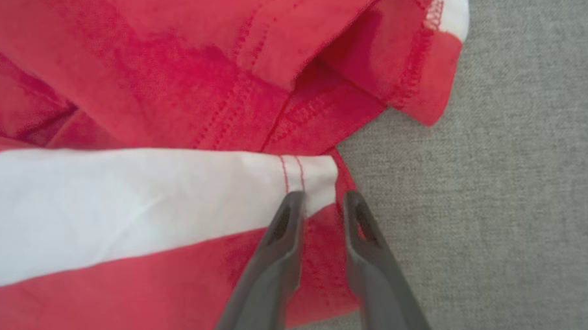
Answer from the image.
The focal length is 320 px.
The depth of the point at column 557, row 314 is 9 centimeters.
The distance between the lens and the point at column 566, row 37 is 10 centimeters.
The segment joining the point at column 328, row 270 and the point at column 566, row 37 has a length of 11 centimeters.
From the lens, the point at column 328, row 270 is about 10 centimeters away.
